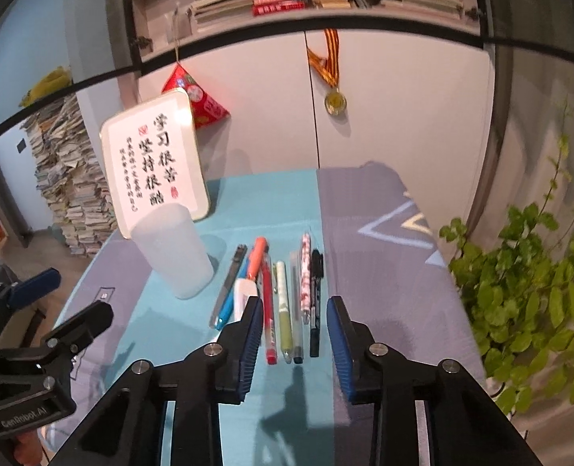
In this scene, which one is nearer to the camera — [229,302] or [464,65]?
[229,302]

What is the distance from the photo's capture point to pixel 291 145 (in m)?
0.663

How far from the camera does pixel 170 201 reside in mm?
393

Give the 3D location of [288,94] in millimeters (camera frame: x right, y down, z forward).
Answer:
(2, -358, 569)

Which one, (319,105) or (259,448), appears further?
(319,105)

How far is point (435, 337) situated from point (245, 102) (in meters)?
0.658

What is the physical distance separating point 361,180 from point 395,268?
222mm

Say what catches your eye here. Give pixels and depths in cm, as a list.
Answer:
- framed sign (157, 166): 37.6 cm
- pens (283, 306): 24.7 cm

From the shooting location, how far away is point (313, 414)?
0.162 meters

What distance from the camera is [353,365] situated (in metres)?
0.069

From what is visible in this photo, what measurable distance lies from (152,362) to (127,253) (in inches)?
9.08

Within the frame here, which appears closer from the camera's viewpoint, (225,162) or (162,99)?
(162,99)

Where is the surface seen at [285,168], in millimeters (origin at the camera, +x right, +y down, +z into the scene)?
(-5, -189, 711)

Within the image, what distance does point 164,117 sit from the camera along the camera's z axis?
14.11 inches

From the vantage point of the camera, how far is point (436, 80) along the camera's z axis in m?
0.466

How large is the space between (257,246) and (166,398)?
0.252m

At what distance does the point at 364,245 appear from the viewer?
12.16 inches

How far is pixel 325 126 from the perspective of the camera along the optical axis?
0.613 metres
